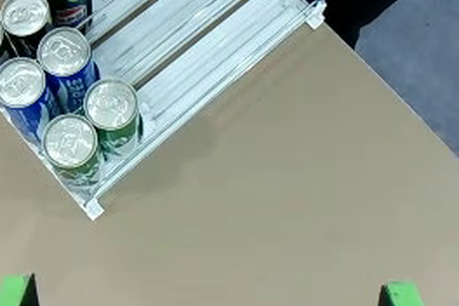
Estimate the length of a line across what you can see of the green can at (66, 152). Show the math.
True size ≈ 4.9 cm
Opposite edges: (46, 157), (97, 146)
Size in pixels = √((97 - 46)² + (157 - 146)²) = 52 px
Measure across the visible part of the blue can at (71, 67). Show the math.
True size ≈ 4.5 cm
Opposite edges: (48, 77), (91, 60)
Size in pixels = √((91 - 48)² + (77 - 60)²) = 46 px
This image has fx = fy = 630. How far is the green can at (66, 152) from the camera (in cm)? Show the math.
Distance = focal length × true size / size in pixels = 630 × 4.9 / 52 = 59.4 cm
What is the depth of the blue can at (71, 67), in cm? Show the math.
Distance = focal length × true size / size in pixels = 630 × 4.5 / 46 = 61.6 cm
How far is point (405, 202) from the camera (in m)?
0.719
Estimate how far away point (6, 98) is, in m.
0.582
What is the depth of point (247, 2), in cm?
77.8
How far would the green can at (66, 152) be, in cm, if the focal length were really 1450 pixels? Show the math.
Distance = focal length × true size / size in pixels = 1450 × 4.9 / 52 = 136.6 cm
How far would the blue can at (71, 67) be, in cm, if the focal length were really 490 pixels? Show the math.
Distance = focal length × true size / size in pixels = 490 × 4.5 / 46 = 47.9 cm
